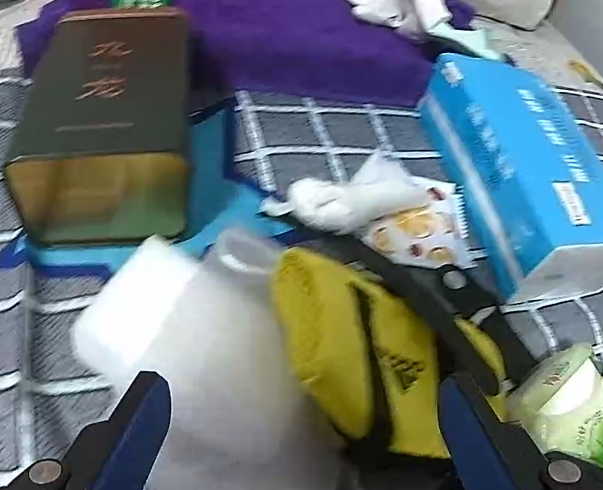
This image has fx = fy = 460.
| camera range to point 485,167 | 24.1 centimeters |
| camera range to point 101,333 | 14.0 centimeters |
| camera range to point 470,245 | 25.2 centimeters |
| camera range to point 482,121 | 24.0 centimeters |
